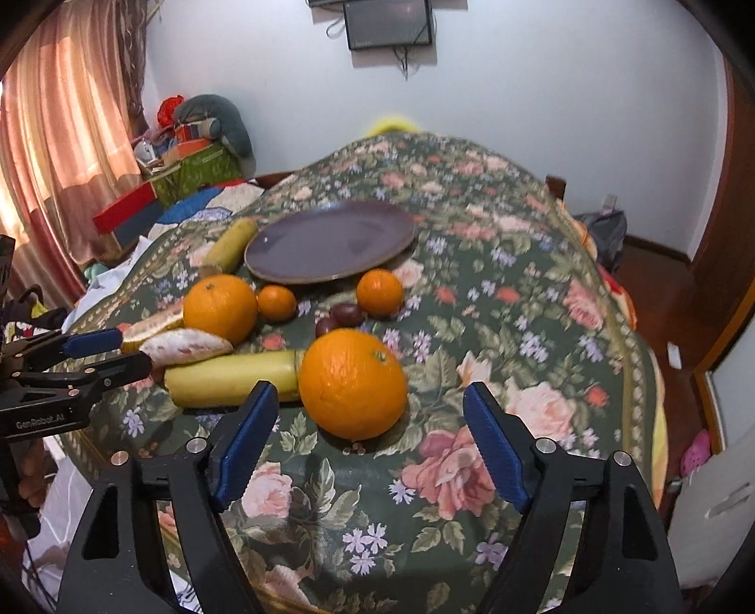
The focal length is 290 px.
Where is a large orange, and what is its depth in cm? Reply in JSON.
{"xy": [352, 382], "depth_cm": 14.0}
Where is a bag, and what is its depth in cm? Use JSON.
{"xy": [607, 229], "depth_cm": 99.9}
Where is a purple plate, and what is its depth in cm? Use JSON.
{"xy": [347, 237], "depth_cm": 33.7}
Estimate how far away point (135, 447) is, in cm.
14.6
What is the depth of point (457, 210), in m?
0.388
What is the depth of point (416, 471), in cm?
14.4
